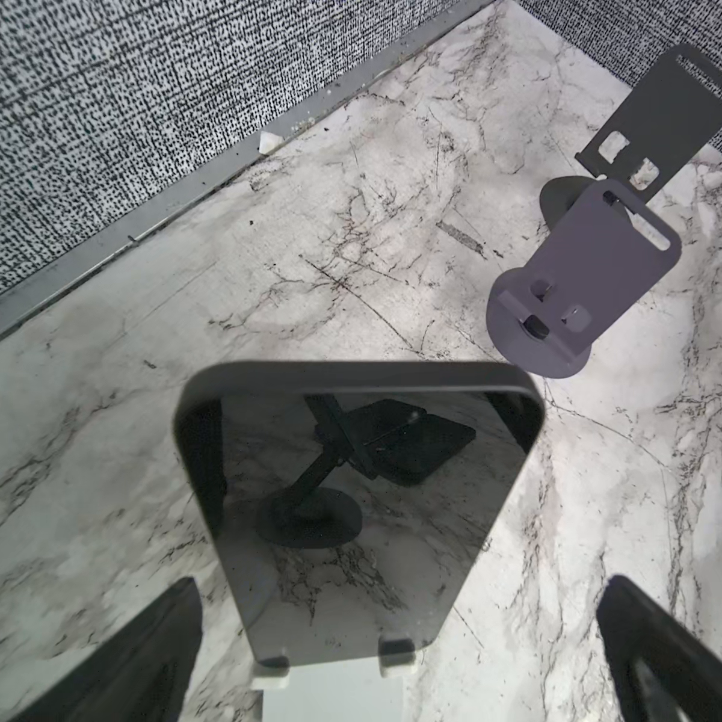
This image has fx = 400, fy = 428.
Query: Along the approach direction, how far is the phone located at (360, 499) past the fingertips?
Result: 0.8 cm.
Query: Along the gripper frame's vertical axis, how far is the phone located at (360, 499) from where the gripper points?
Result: 2.2 cm up.
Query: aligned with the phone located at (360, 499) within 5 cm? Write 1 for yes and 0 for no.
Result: 1
